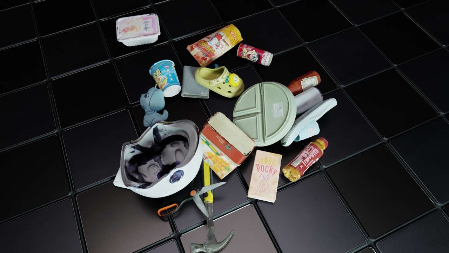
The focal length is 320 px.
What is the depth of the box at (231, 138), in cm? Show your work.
Opposite edges: (207, 120), (248, 154)
Real size parallel to the image plane ≈ 17.1 cm
Size in the image = sqrt((248 - 207)^2 + (154 - 120)^2) = 53 px
Depth = focal length * real size / size in the image = 320 * 17.1 / 53 = 103.2 cm
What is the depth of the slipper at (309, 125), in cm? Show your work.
Opposite edges: (282, 144), (336, 101)
Real size parallel to the image plane ≈ 23.2 cm
Size in the image = sqrt((336 - 282)^2 + (144 - 101)^2) = 69 px
Depth = focal length * real size / size in the image = 320 * 23.2 / 69 = 107.6 cm
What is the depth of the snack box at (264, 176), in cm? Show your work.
Opposite edges: (270, 152), (260, 200)
Real size parallel to the image plane ≈ 15.3 cm
Size in the image = sqrt((270 - 260)^2 + (200 - 152)^2) = 49 px
Depth = focal length * real size / size in the image = 320 * 15.3 / 49 = 99.9 cm
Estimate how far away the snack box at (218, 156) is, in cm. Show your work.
Opposite edges: (200, 135), (237, 166)
Real size parallel to the image plane ≈ 15.4 cm
Size in the image = sqrt((237 - 200)^2 + (166 - 135)^2) = 48 px
Depth = focal length * real size / size in the image = 320 * 15.4 / 48 = 102.7 cm
